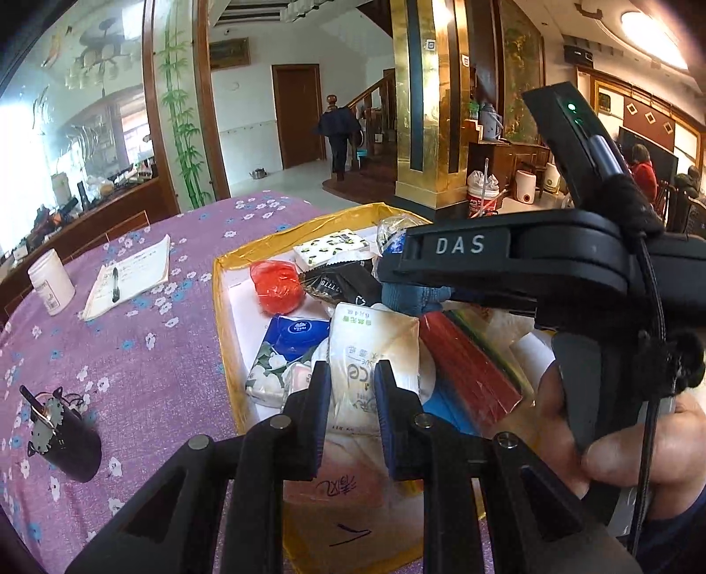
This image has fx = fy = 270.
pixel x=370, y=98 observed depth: 265.8 centimetres.
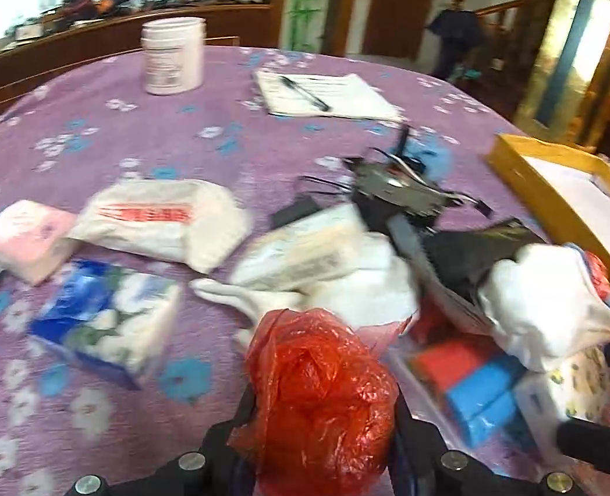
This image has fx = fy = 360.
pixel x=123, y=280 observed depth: 16.4 centimetres.
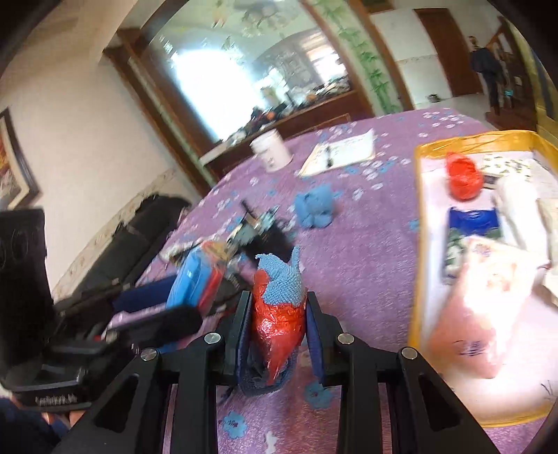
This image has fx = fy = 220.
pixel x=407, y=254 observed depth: 17.6 centimetres.
